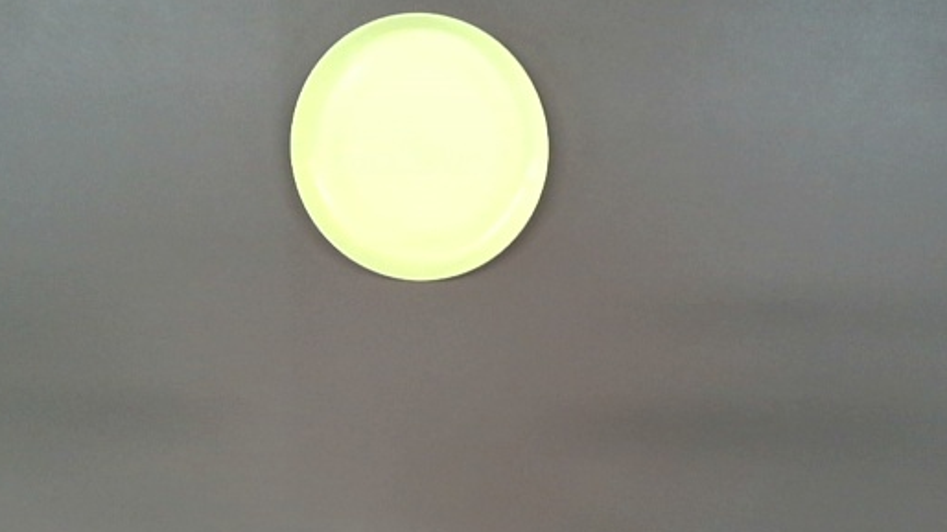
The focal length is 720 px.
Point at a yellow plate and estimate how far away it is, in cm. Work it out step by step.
Pixel: (420, 138)
Edges: (420, 13), (420, 278)
Size in the image = 278 - 13 = 265 px
Real size ≈ 18.5 cm
Depth = focal length · real size / size in the image = 720 · 18.5 / 265 = 50.3 cm
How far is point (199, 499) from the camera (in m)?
0.617
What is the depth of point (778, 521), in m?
0.617
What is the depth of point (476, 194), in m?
0.531
